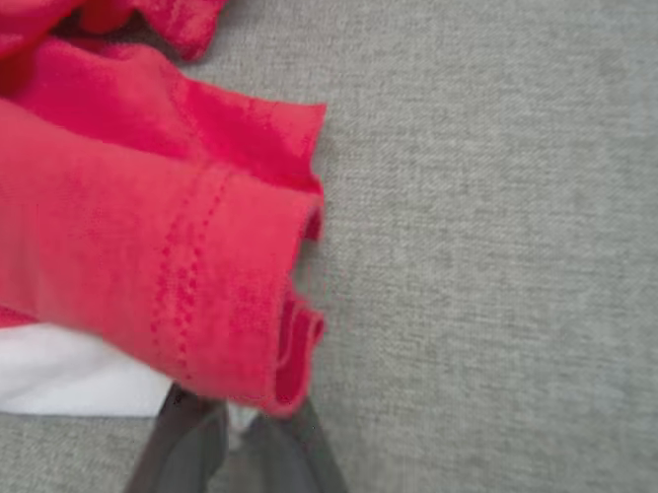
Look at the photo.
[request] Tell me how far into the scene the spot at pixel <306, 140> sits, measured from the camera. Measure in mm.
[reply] Its depth is about 107 millimeters.
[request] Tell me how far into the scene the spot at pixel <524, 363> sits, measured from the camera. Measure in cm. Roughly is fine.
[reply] That's 9 centimeters.
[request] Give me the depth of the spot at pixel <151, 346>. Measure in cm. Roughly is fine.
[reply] It's about 7 centimeters away.
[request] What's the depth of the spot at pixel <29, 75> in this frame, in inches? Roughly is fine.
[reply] 4 inches, roughly.
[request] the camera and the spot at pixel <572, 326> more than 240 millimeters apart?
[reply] No
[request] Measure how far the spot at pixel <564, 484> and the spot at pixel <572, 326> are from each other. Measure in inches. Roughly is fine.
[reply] Best guess: 1 inch.
